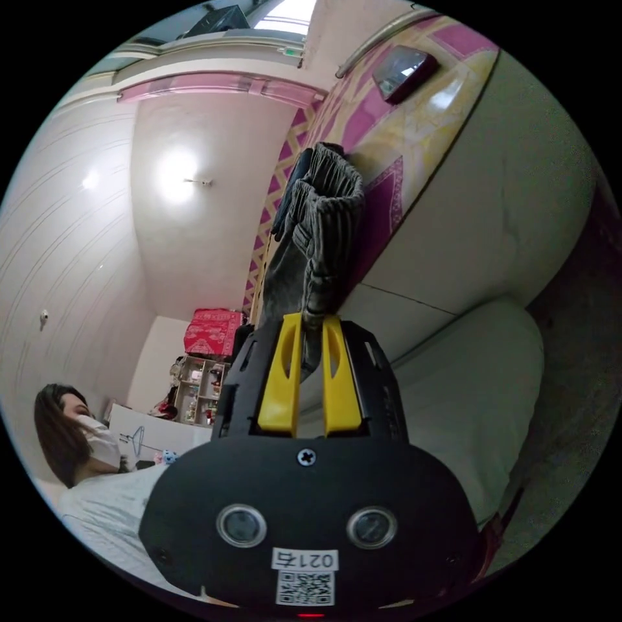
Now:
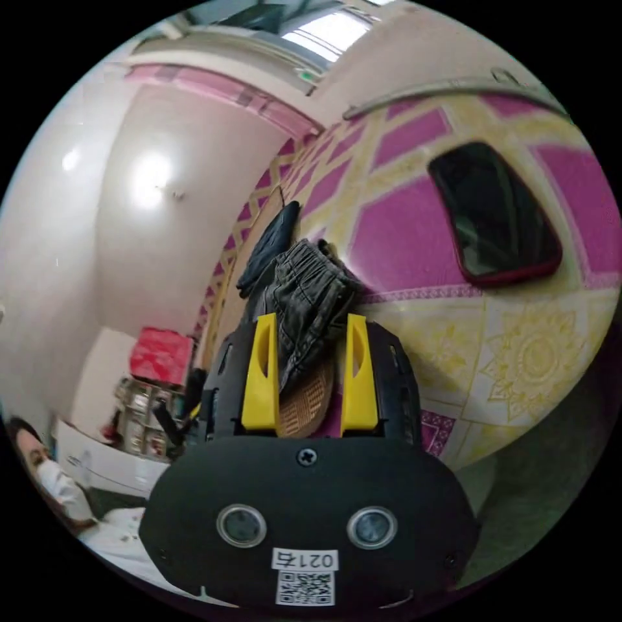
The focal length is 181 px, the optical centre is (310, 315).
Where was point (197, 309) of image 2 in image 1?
[244, 284]
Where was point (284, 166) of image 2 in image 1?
[301, 134]
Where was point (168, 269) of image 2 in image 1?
[210, 252]
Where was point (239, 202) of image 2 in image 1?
[266, 176]
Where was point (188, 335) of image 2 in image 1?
[237, 310]
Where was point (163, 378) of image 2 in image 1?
[217, 352]
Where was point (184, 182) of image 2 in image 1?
[209, 169]
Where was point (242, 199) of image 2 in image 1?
[268, 173]
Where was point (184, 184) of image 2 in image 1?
[211, 171]
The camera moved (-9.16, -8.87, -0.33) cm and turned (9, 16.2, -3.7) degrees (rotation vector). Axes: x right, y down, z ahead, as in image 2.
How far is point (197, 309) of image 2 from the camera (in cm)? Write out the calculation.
In image 1: (244, 284)
Lens distortion: too large to triangulate
Estimated depth ≈ 266.7 cm
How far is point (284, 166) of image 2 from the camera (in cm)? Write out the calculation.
In image 1: (301, 134)
Lens distortion: too large to triangulate
Estimated depth ≈ 154.0 cm
